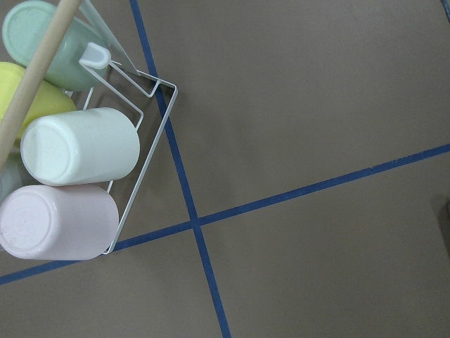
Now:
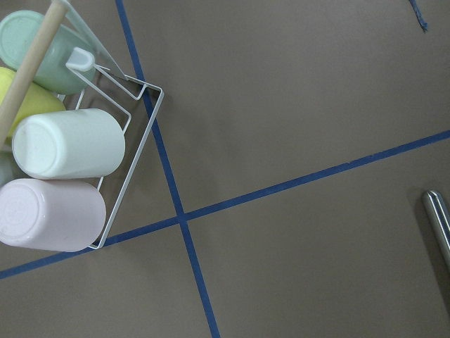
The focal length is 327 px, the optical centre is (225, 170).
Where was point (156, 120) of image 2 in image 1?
[169, 119]
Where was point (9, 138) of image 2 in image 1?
[18, 140]
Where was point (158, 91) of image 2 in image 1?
[172, 88]
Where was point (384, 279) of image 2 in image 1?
[405, 290]
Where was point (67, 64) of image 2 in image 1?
[81, 61]
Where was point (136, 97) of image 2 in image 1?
[149, 94]
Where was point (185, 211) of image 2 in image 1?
[198, 216]
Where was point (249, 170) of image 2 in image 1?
[267, 174]
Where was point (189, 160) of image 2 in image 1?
[204, 162]
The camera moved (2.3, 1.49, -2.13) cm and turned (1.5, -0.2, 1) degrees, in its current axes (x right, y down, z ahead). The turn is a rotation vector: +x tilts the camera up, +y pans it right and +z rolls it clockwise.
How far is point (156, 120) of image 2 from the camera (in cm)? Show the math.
In image 1: (169, 119)
Lens distortion: small
Without the rotation = (169, 119) rotated by (-1.5, 0.2, -1) degrees = (170, 129)
Shift in x = 170 - 156 = 14 px
Pixels from centre = 170 - 225 = -55 px
Depth = (focal length · move right - pixels from centre · move ahead) / shift = (327 · 2.3 - (-55) · (-2.13)) / 14 = (752.1 - 117.15) / 14 = 634.95 / 14 = 45.4 cm
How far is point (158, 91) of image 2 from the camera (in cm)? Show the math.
In image 1: (172, 88)
Lens distortion: small
Without the rotation = (172, 88) rotated by (-1.5, 0.2, -1) degrees = (172, 98)
Shift in x = 172 - 158 = 14 px
Pixels from centre = 172 - 225 = -53 px
Depth = (focal length · move right - pixels from centre · move ahead) / shift = (327 · 2.3 - (-53) · (-2.13)) / 14 = (752.1 - 112.89) / 14 = 639.21 / 14 = 45.7 cm
